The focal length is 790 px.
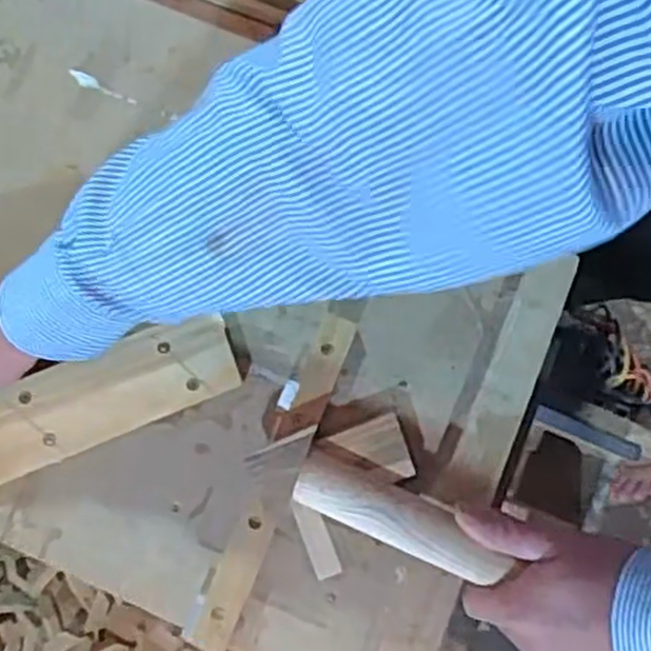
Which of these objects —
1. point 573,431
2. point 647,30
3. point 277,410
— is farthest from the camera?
point 573,431

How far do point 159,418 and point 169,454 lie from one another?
0.099ft

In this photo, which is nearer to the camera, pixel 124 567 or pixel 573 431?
pixel 124 567

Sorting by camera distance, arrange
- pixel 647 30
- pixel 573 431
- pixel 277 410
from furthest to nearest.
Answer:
pixel 573 431 > pixel 277 410 > pixel 647 30

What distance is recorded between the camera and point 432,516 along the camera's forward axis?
566mm

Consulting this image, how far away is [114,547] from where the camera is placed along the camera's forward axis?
0.593 meters

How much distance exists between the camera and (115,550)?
0.593 metres

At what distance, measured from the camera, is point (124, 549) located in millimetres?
594

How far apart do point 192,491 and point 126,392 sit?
86 mm

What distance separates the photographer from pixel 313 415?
1.884ft

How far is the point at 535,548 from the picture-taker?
551 mm

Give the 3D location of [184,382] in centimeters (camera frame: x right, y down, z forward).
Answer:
(-10.3, 4.0, 58.4)

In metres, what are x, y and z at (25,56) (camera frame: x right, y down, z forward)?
(-0.243, -0.217, 0.609)

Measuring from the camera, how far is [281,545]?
1.942ft

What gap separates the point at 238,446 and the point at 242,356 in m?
0.065

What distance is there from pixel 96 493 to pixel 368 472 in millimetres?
198

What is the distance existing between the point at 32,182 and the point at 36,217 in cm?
3.1

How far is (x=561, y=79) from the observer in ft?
1.036

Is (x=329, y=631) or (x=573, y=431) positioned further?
(x=573, y=431)

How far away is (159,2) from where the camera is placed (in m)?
0.610

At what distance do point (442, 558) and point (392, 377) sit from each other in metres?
0.127

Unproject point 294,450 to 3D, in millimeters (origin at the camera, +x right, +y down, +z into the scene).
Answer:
(-22, 83, 555)
